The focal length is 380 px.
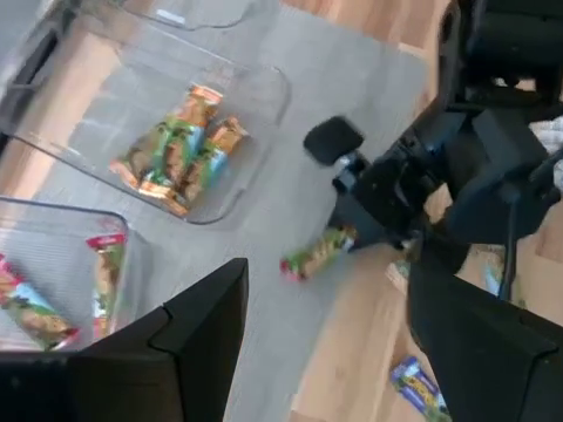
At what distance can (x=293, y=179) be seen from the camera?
450 millimetres

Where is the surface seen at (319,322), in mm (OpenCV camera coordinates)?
(42, 123, 413)

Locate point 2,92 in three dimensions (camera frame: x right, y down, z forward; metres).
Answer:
(-0.330, -0.141, 0.465)

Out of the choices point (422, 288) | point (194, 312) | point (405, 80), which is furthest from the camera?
point (405, 80)

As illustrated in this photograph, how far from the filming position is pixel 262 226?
43.7 cm

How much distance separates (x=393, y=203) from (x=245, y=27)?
0.334 metres

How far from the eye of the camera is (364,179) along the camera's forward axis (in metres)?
0.302

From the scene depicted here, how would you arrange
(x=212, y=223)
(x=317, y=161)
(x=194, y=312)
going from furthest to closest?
(x=212, y=223), (x=317, y=161), (x=194, y=312)

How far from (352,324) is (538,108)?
0.897 ft

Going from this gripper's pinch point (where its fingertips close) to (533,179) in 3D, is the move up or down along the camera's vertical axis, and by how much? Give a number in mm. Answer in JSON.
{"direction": "up", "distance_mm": 38}

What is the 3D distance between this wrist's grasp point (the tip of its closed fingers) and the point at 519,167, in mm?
160

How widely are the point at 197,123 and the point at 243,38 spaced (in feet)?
0.464

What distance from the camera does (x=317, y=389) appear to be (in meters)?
0.397

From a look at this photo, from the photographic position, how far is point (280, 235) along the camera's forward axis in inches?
17.11

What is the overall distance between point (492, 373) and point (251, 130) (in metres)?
0.421

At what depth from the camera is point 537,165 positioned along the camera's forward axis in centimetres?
20.8

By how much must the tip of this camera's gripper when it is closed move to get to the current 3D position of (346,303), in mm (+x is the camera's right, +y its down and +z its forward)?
(57, 82, 309)

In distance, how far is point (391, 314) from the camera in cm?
41.4

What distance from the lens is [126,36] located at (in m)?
0.491

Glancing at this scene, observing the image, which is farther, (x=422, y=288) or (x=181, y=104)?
(x=181, y=104)

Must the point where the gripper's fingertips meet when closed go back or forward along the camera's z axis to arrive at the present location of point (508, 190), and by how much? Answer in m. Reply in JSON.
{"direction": "forward", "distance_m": 0.109}

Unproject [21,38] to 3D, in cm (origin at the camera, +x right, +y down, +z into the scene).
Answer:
(-31.9, -21.3, 48.1)

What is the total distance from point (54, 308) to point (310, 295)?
0.888 ft

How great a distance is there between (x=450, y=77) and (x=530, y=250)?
29.2cm

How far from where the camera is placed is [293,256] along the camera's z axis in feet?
1.386

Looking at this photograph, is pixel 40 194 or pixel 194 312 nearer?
pixel 194 312
